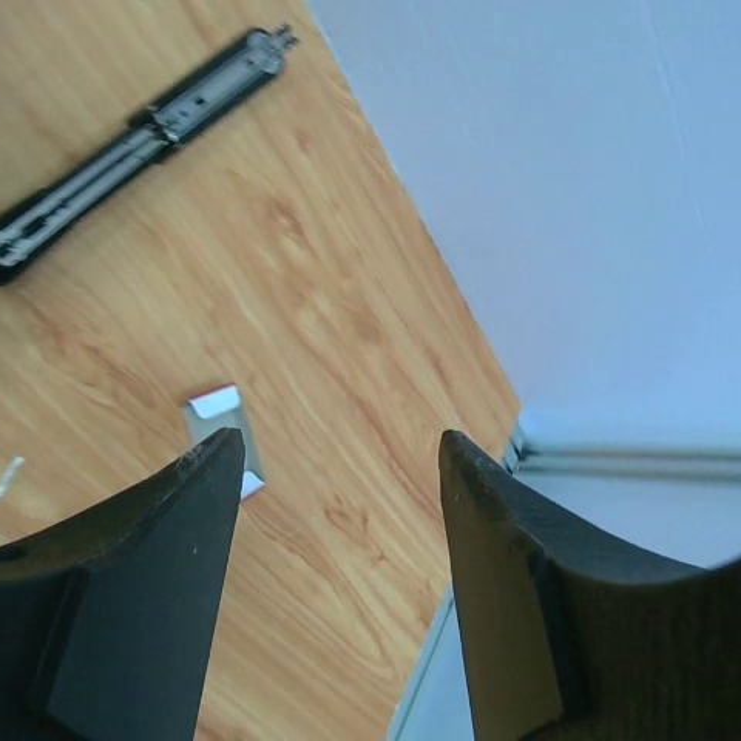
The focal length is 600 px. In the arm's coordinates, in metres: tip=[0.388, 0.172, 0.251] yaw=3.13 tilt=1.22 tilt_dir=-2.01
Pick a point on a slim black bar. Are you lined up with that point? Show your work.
Slim black bar: at (125, 155)
Going straight down, the gripper lands at: (2, 453)
Gap right in the image ~ 0.037 m
Gap up in the image ~ 0.166 m
Image right, in the arm's axes = (cos(yaw), sin(yaw)) = (cos(3.13), sin(3.13)) = (-1.000, 0.012)
Image up, in the arm's axes = (-sin(yaw), cos(yaw)) = (-0.012, -1.000)
Move = gap right * image right + gap up * image up = 0.037 * (-1.000, 0.012) + 0.166 * (-0.012, -1.000) = (-0.039, -0.166) m
New position = tip + move = (0.388, 0.172) + (-0.039, -0.166) = (0.349, 0.006) m
Length of the move = sqrt((-0.039)**2 + (-0.166)**2) = 0.171 m
Lined up (within 0.02 m)? 0.171 >= 0.02, so no
